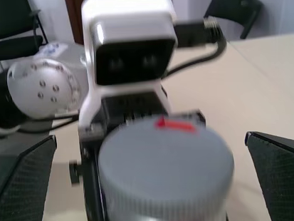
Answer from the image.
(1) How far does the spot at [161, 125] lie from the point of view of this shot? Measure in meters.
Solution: It's about 0.11 meters away.
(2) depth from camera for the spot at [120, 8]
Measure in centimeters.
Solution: Maybe 13 centimeters.
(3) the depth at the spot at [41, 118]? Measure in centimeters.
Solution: 26 centimeters.
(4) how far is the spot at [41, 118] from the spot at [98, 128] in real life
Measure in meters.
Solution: 0.12 meters or so.
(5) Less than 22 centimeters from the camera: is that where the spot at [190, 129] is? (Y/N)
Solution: Y
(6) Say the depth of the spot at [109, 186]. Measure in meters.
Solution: Maybe 0.09 meters.
